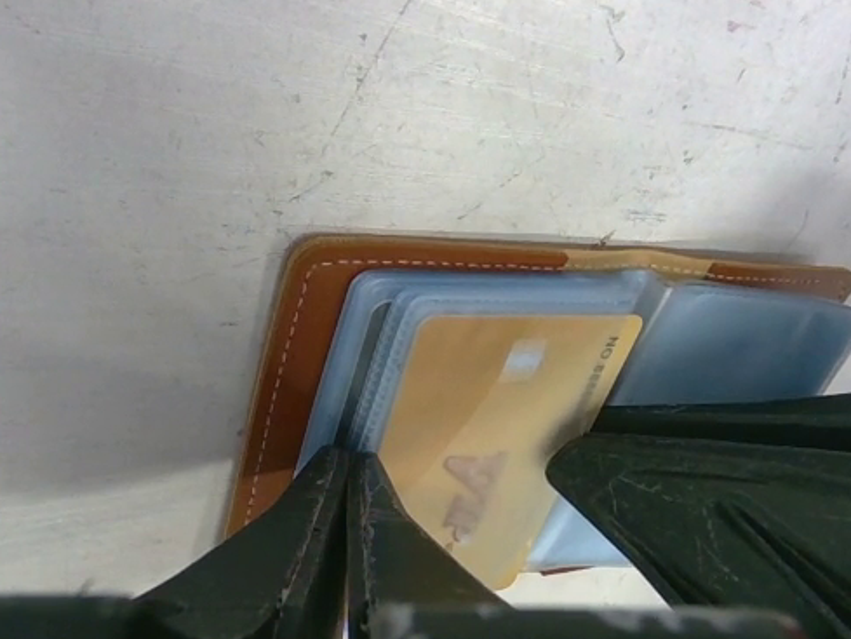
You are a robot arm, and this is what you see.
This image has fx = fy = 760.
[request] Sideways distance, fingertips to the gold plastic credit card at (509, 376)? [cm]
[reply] 3.2 centimetres right
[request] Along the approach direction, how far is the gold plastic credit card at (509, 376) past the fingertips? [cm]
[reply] 1.5 centimetres
